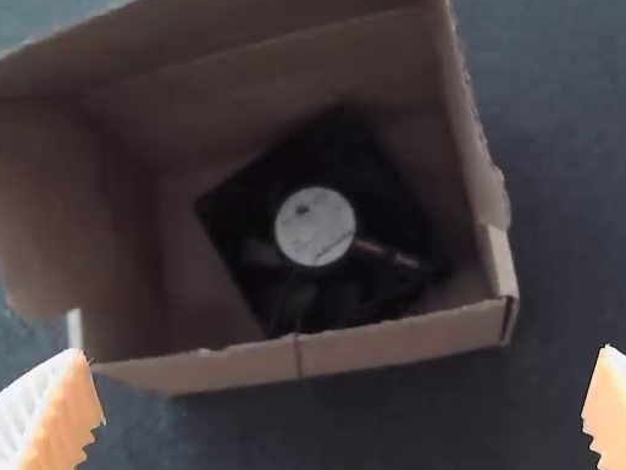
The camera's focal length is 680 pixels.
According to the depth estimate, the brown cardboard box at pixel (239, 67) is 287 millimeters from the camera.
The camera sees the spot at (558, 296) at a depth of 305 millimeters.
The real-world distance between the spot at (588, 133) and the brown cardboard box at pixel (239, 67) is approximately 184 millimeters.
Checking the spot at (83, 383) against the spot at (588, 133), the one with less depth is the spot at (83, 383).
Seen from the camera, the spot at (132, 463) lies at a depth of 326 millimeters.
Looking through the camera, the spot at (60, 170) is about 272 millimeters away.
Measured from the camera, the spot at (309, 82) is 305 millimeters away.
